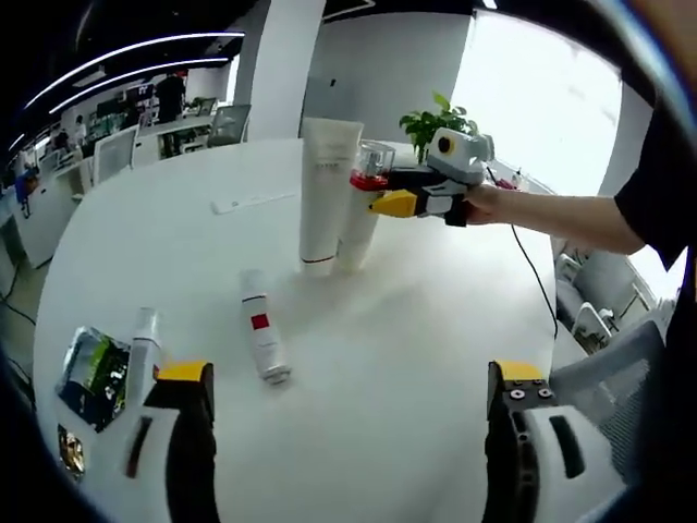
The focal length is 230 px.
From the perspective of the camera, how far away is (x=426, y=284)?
319 millimetres

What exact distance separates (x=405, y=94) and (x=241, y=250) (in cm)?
275.8

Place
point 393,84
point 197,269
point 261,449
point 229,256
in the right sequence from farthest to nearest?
point 393,84 > point 229,256 > point 197,269 > point 261,449

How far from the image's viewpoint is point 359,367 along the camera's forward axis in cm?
20.5

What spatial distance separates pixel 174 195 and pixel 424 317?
1.819ft

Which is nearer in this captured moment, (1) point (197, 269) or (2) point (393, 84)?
(1) point (197, 269)

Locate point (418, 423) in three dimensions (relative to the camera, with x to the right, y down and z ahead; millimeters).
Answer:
(60, 147, 165)

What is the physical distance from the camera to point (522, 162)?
1.66 m

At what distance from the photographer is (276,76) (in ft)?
6.21

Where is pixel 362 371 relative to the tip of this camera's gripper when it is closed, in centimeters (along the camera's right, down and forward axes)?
(1.2, 5.4, 7.8)

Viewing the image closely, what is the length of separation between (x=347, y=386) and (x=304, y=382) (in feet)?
0.13

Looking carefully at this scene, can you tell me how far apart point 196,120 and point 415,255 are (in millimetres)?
2788

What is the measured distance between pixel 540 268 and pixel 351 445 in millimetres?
602

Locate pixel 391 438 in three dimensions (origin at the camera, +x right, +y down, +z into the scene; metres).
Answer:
(0.033, 0.152, 0.152)

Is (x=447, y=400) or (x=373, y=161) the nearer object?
(x=447, y=400)

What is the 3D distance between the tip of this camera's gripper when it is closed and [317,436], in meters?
0.10

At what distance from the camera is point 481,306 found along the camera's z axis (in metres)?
0.30

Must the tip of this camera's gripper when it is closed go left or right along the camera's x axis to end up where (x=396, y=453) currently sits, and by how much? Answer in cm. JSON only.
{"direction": "right", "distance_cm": 4.0}

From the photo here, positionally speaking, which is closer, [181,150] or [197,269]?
[197,269]

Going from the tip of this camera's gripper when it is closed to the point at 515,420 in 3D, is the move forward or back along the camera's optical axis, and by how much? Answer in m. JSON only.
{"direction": "back", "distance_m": 0.076}

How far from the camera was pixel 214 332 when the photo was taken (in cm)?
19.6

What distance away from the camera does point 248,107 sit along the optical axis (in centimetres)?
147.3

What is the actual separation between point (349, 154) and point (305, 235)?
0.318 ft

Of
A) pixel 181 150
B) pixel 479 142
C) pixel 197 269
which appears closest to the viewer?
pixel 479 142

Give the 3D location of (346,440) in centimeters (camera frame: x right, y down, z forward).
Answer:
(-0.5, 14.7, 14.7)

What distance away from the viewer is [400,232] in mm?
423

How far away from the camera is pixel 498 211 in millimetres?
274
